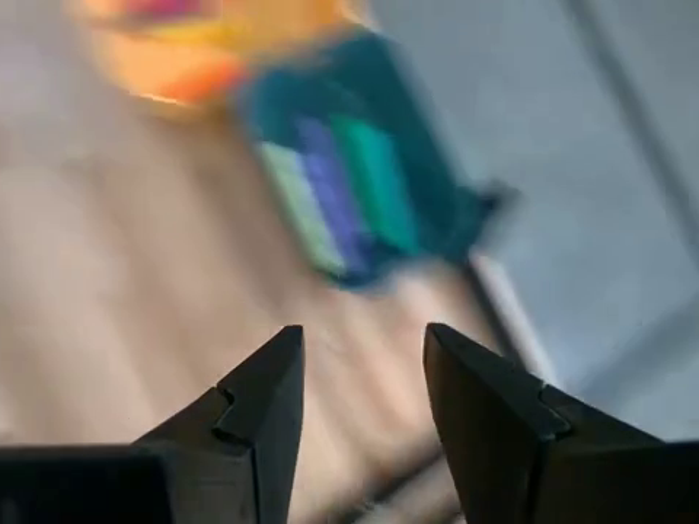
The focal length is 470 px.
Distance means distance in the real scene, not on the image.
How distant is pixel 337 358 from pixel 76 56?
356mm

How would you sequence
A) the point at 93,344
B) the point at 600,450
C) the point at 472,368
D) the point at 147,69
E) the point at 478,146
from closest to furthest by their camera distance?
1. the point at 600,450
2. the point at 472,368
3. the point at 93,344
4. the point at 147,69
5. the point at 478,146

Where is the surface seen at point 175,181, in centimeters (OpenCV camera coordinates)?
(-15.5, -7.2, 41.3)

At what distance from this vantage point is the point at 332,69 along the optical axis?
43.8cm

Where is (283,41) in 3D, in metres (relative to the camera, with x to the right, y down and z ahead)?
(-0.064, -0.212, 0.450)

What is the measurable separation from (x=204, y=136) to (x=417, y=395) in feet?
1.036

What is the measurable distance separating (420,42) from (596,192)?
771mm

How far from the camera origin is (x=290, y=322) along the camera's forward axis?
43.1cm

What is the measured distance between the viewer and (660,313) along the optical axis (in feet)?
5.438

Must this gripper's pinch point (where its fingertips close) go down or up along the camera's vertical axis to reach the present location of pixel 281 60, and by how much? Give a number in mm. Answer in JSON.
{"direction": "up", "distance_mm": 185}

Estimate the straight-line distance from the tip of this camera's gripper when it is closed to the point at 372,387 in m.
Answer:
0.353

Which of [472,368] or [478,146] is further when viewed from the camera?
[478,146]

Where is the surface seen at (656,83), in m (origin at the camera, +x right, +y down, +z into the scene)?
(1.109, -0.647, 1.764)

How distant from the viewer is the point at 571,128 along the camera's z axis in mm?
1623

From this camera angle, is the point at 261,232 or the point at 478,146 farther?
the point at 478,146

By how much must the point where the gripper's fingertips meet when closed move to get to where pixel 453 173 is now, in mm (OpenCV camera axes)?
(83, -93, 294)

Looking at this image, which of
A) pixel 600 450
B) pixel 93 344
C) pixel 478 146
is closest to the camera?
pixel 600 450

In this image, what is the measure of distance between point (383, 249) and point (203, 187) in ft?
0.579

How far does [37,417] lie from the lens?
1.184 ft

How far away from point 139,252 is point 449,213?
271 mm

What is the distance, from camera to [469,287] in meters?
0.489

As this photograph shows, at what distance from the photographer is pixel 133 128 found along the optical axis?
406 mm

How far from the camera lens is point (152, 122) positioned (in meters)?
0.412

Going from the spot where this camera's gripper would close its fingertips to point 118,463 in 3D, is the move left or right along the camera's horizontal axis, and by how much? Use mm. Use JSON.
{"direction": "left", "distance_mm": 22}

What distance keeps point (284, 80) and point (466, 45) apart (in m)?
1.299

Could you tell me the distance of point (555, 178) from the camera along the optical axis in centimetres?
158.0

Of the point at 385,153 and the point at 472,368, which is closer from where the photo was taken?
the point at 472,368
